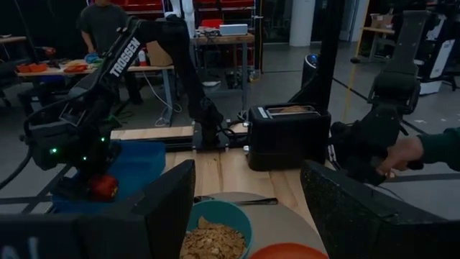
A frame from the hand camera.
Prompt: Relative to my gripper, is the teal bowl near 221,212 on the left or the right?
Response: Left

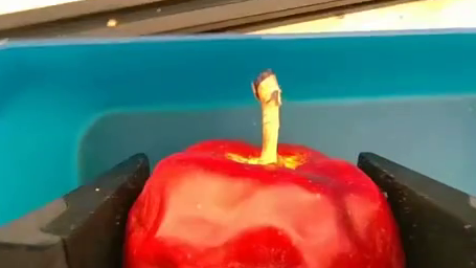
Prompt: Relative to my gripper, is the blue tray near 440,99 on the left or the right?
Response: Right

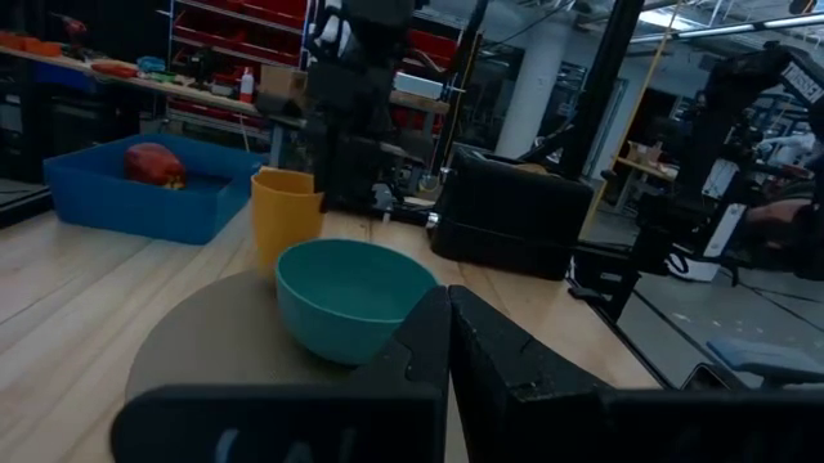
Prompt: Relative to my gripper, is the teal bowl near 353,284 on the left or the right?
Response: Left

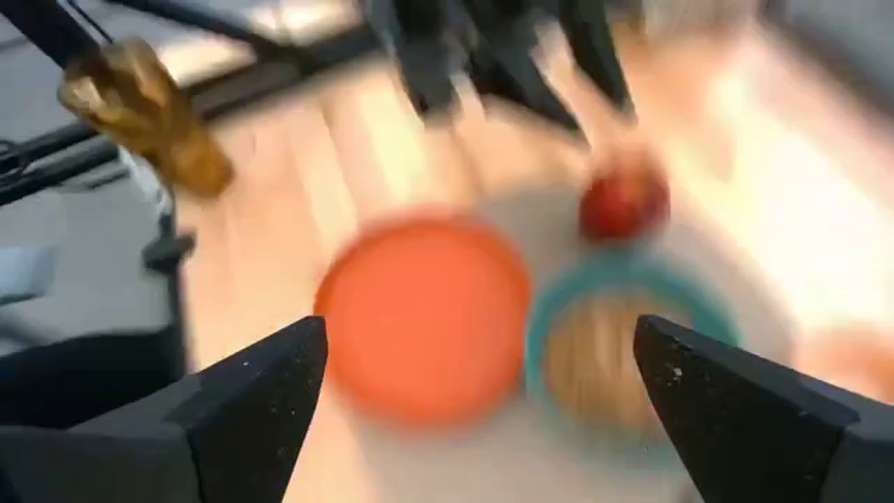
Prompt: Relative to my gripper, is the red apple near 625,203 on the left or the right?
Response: Right

